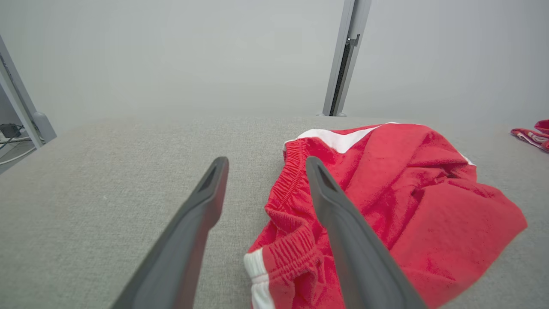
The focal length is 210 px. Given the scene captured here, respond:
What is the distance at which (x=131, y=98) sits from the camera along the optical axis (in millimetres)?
710

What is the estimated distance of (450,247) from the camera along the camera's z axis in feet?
0.519

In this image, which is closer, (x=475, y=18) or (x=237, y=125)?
(x=237, y=125)

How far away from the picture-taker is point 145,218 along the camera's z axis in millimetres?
201

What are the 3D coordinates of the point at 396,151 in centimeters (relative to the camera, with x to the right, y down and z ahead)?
(13.6, -1.1, 22.9)

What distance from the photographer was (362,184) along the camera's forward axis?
19.7 centimetres

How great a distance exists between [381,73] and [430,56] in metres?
0.165

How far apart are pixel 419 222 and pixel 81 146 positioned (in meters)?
0.450

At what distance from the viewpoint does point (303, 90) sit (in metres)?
0.722

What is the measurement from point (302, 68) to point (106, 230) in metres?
0.665

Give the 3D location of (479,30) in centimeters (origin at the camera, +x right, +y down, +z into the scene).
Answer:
(66.3, -42.3, 63.0)

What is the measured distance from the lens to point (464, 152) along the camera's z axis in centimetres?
34.6

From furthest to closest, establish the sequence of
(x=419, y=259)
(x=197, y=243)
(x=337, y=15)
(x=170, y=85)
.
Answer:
(x=170, y=85), (x=337, y=15), (x=419, y=259), (x=197, y=243)

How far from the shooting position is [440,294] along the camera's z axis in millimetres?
139

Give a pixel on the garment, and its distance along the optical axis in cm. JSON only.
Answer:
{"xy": [386, 180], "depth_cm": 19.8}

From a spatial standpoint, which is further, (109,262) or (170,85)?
(170,85)

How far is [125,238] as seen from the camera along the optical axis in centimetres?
18.3

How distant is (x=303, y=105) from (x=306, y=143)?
1.740ft
